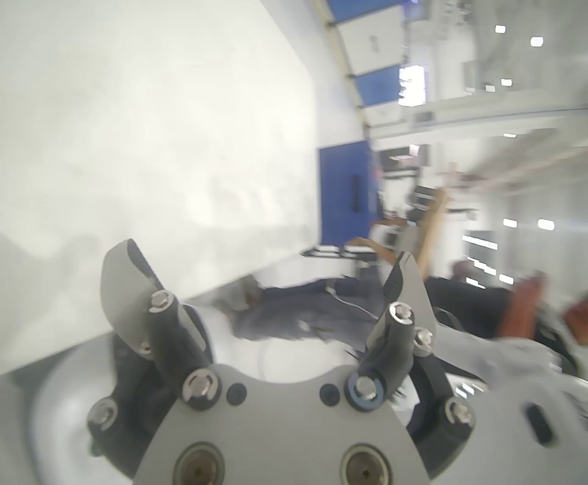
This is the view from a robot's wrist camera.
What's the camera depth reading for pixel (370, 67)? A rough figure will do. 3.9 m or so.
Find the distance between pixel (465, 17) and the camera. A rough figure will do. Pixel (465, 17) sits about 4.2 m away.
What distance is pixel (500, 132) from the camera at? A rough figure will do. Its depth is about 4.5 m.
